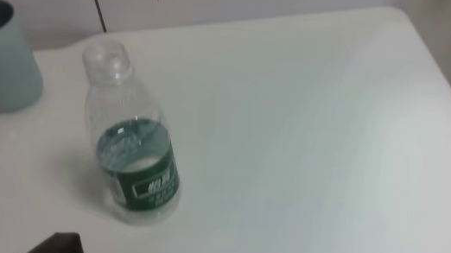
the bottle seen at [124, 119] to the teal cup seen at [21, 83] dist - 19.9cm
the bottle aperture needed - 5.0cm
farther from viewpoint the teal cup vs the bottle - The teal cup
